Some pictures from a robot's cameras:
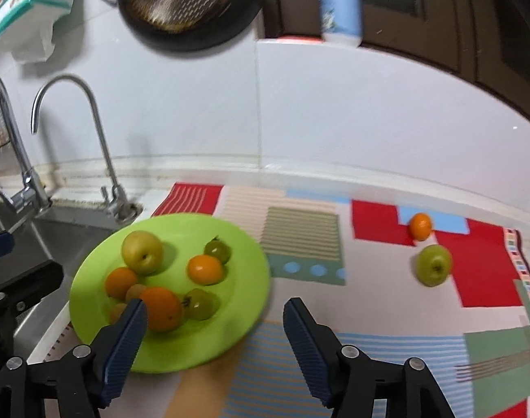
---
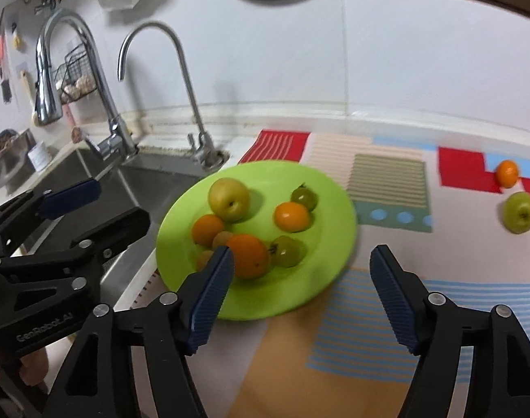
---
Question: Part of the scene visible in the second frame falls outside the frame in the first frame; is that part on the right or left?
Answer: left

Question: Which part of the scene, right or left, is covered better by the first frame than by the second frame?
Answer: right

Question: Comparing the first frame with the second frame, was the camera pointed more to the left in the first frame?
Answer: no

